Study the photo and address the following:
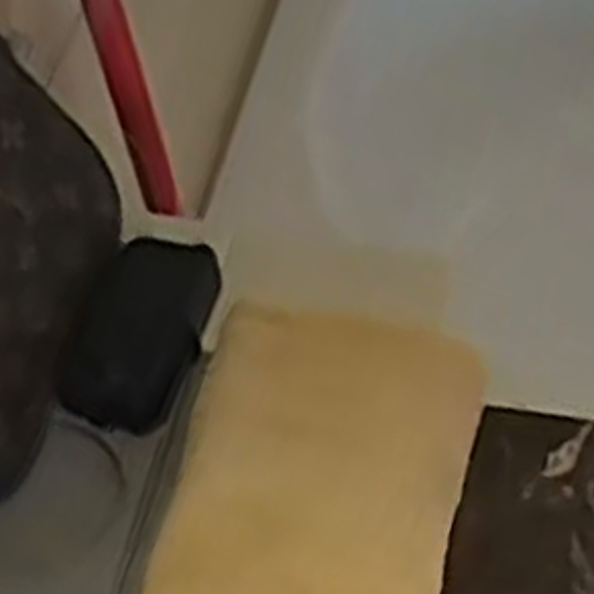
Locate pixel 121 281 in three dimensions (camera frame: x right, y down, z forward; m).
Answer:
(-0.086, -0.007, 0.702)

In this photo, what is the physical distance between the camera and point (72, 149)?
2.359 feet

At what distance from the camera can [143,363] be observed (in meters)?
0.659

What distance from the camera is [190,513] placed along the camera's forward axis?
56.8 cm

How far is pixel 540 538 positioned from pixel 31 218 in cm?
32.1

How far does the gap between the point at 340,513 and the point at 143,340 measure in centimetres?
14.5

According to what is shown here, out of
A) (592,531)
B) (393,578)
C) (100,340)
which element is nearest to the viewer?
(393,578)

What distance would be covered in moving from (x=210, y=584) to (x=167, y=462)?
88 mm

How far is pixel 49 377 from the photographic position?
645 mm

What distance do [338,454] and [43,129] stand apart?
233 mm

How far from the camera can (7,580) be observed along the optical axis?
23.08 inches

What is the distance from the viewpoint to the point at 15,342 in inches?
24.92

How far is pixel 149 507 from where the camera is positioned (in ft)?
2.014

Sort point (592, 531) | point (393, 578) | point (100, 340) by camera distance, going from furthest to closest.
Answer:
point (592, 531) > point (100, 340) > point (393, 578)

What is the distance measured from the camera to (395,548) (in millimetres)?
575

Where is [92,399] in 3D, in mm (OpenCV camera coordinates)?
(-93, 47, 653)

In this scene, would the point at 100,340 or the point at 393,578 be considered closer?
the point at 393,578

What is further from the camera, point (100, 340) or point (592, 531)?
point (592, 531)

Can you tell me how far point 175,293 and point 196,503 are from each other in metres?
0.154

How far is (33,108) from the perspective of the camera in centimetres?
70.4

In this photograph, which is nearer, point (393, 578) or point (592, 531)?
point (393, 578)

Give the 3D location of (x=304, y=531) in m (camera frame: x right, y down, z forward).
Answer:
(0.003, 0.094, 0.564)

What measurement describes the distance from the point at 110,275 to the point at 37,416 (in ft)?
0.320
